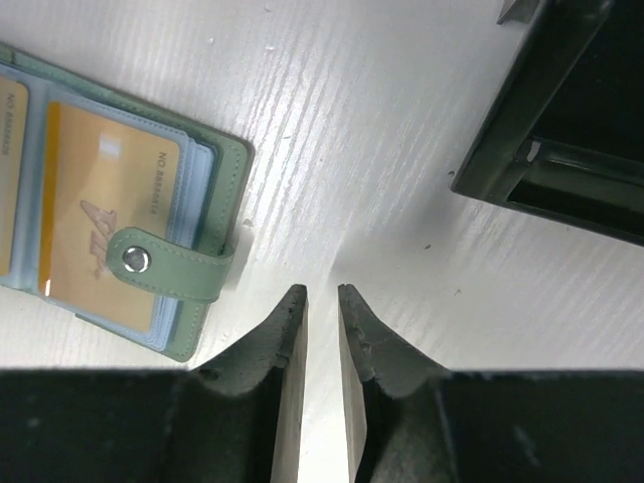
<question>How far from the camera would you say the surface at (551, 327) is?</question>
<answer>Roughly 0.158 meters.</answer>
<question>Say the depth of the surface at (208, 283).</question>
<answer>The depth is 0.166 meters.</answer>
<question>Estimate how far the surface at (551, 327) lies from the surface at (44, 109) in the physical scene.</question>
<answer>Just about 0.208 meters.</answer>
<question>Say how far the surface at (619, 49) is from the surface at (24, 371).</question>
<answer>Around 0.163 meters, point to point.</answer>
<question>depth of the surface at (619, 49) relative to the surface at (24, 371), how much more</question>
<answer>Around 0.095 meters, I think.</answer>
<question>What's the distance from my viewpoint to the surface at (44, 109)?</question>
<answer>It's 0.166 meters away.</answer>
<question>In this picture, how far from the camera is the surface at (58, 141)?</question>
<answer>Depth: 0.168 meters.</answer>
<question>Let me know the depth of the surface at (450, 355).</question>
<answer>Roughly 0.170 meters from the viewpoint.</answer>
